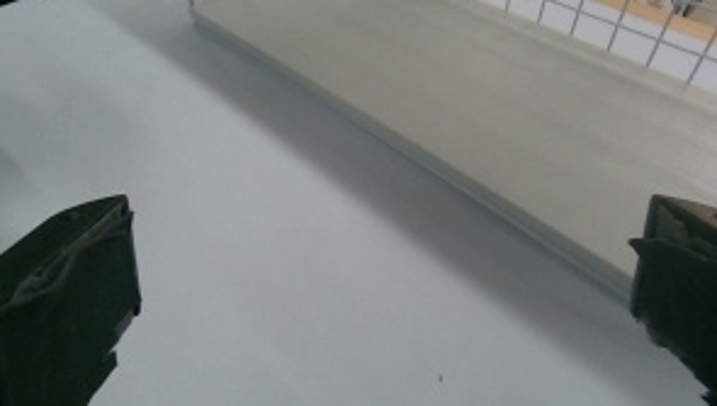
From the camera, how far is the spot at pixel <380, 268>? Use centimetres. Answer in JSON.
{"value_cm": 25.4}
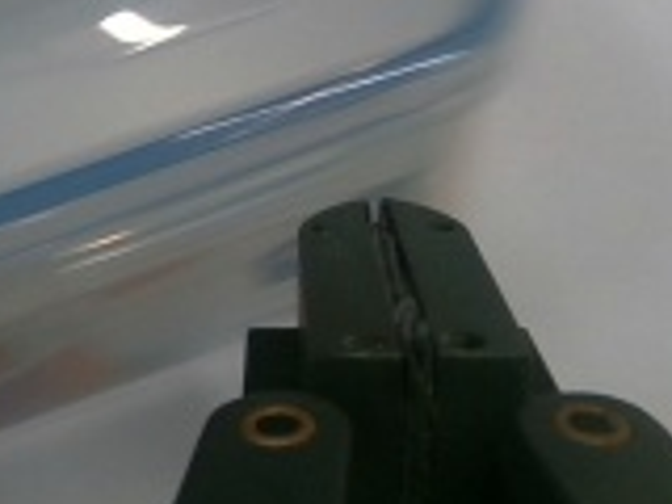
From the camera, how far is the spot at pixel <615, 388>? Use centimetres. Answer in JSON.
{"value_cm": 16.4}
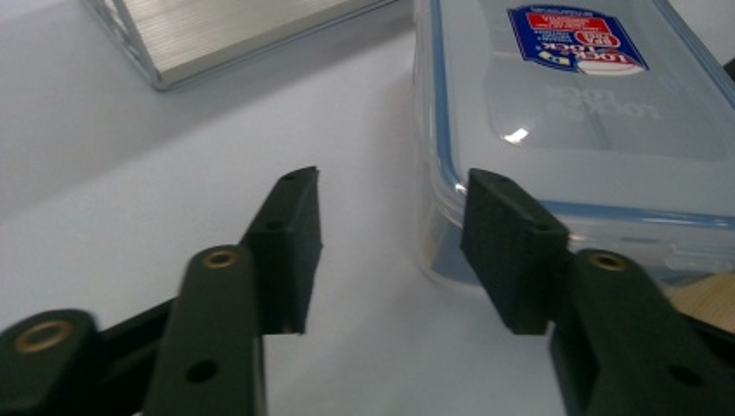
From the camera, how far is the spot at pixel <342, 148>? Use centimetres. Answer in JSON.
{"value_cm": 21.3}
